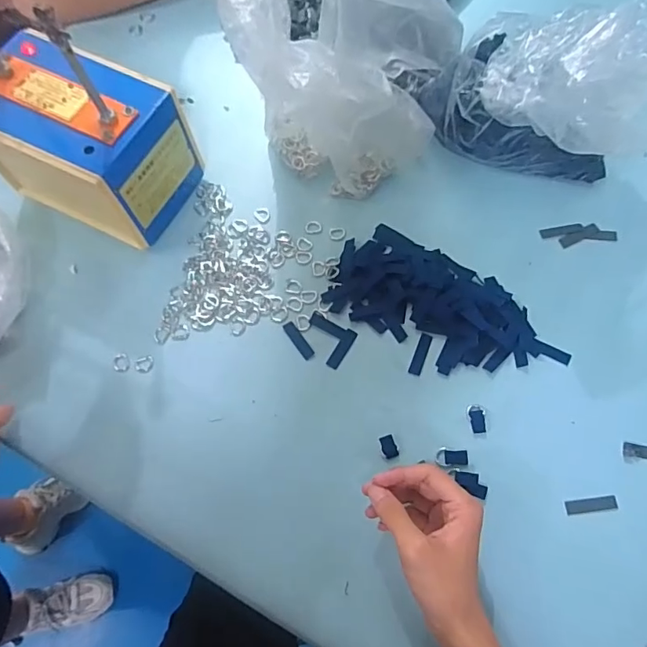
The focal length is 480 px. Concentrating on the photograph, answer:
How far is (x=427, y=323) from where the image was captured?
508 millimetres

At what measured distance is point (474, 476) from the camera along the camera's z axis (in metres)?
0.430

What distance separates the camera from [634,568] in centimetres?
40.0

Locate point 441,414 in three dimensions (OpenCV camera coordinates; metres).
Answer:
(0.119, 0.093, 0.469)

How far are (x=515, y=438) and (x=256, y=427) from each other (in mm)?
257

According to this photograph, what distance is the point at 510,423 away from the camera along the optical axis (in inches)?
18.05

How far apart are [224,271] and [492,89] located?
0.323 m

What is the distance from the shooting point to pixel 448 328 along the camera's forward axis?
0.498 m

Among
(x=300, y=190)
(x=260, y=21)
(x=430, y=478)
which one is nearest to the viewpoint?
(x=430, y=478)

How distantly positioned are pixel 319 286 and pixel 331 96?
0.606ft

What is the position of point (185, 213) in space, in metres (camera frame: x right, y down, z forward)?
(-0.155, -0.121, 0.593)

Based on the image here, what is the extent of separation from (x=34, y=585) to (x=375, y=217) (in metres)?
1.074

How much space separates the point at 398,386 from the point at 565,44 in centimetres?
32.4

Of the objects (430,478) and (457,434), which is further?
(457,434)

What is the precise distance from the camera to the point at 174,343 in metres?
0.528

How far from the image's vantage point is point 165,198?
0.565 m

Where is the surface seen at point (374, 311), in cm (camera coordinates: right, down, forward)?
(5.6, -0.9, 52.0)

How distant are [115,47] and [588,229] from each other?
0.636 m

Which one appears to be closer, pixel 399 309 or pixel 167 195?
pixel 399 309

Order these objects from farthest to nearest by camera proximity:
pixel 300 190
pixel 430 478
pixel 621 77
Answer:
pixel 300 190
pixel 621 77
pixel 430 478

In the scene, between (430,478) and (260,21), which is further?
(260,21)

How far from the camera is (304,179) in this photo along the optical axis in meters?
0.599

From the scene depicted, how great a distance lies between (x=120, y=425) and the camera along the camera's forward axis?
1.614 feet
